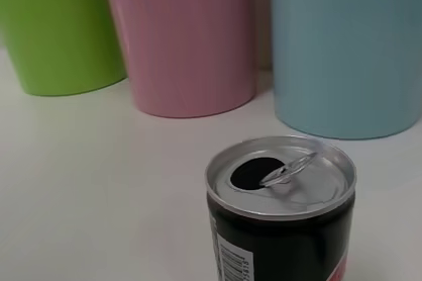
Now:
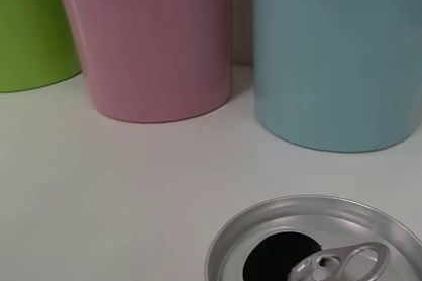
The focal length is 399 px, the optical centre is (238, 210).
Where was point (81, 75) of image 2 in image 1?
[126, 80]
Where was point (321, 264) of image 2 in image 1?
[282, 172]
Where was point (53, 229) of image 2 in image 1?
[102, 197]
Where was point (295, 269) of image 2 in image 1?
[265, 177]
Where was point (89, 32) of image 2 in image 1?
[133, 41]
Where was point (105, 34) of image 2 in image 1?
[147, 43]
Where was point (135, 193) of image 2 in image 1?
[169, 171]
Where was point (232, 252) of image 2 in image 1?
[225, 166]
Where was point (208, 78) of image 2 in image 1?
[233, 79]
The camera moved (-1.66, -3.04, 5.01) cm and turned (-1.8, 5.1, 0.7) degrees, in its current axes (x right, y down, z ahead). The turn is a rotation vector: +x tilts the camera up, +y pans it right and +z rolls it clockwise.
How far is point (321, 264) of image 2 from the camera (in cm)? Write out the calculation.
In image 1: (282, 172)
Lens distortion: small
Without the rotation = (282, 172) rotated by (1.8, -5.1, -0.7) degrees = (246, 159)
Parallax in y = 159 − 264 = -105 px
Pixels from centre = 159 − 210 = -51 px
Depth = (focal length × move down − pixels from centre × move ahead) / parallax = (399 × (-3.04) − (-51) × 5.01) / (-105) = (-1212.96 − (-255.51)) / (-105) = -957.45 / (-105) = 9.1 cm
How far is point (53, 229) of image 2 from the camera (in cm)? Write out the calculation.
In image 1: (102, 197)
Lens distortion: small
Without the rotation = (102, 197) rotated by (1.8, -5.1, -0.7) degrees = (61, 186)
Parallax in y = 186 − 229 = -43 px
Pixels from centre = 186 − 210 = -24 px
Depth = (focal length × move down − pixels from centre × move ahead) / parallax = (399 × (-3.04) − (-24) × 5.01) / (-43) = (-1212.96 − (-120.24)) / (-43) = -1092.72 / (-43) = 25.4 cm
